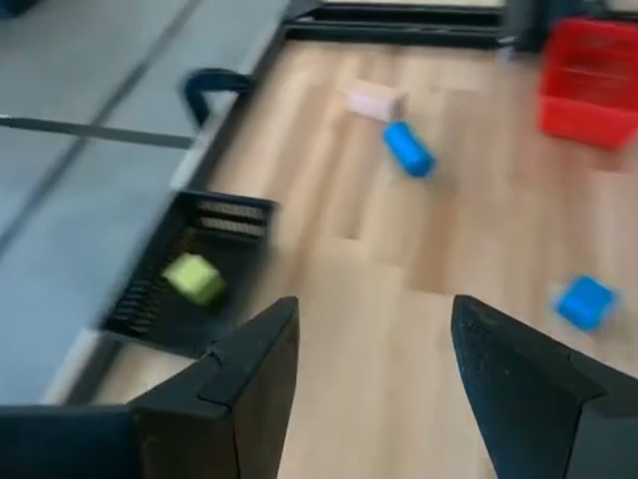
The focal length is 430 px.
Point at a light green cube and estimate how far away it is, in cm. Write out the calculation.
Pixel: (193, 274)
Edges: (182, 292), (210, 264)
Size in the image = sqrt((210 - 182)^2 + (292 - 264)^2) = 40 px
Physical size: about 3.5 cm
Distance = focal length * physical size / size in the image = 430 * 3.5 / 40 = 37.6 cm
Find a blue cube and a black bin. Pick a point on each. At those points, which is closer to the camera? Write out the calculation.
Blue cube: at (588, 300), depth: about 33.9 cm
Black bin: at (215, 225), depth: about 44.5 cm
Depths: 33.9 < 44.5
Answer: blue cube
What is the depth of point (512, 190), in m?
0.445
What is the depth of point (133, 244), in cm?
161.1
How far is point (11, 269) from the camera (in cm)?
161.0
